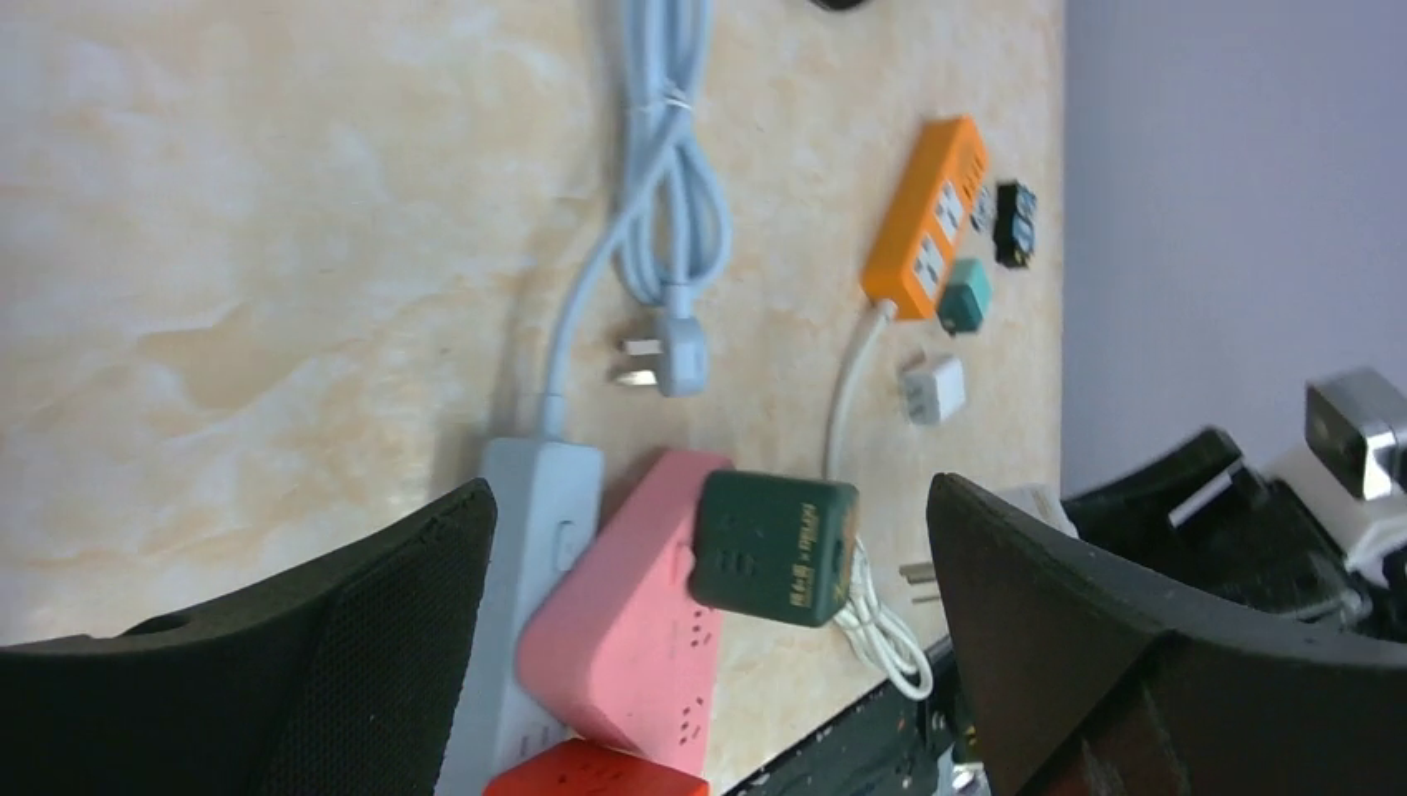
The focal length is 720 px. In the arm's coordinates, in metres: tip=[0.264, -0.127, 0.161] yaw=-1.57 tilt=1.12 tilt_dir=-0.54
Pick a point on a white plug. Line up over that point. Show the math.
White plug: pixel (934, 390)
Where the gripper would land: (403, 454)
Offset right in the picture ≈ 0.361 m
Offset up in the picture ≈ 0.030 m
Picture right, in the arm's axes = (cos(yaw), sin(yaw)) = (cos(-1.57), sin(-1.57)) = (0.001, -1.000)
Picture up, in the arm's axes = (-sin(yaw), cos(yaw)) = (1.000, 0.001)
Move = offset right × picture right + offset up × picture up = 0.361 × (0.001, -1.000) + 0.030 × (1.000, 0.001) = (0.030, -0.361) m
Target = tip + move = (0.264, -0.127) + (0.030, -0.361) = (0.294, -0.488) m
Distance to move = √(0.030² + (-0.361)²) = 0.362 m
Lined up already (within 0.02 m)? 0.362 ≥ 0.02, so no
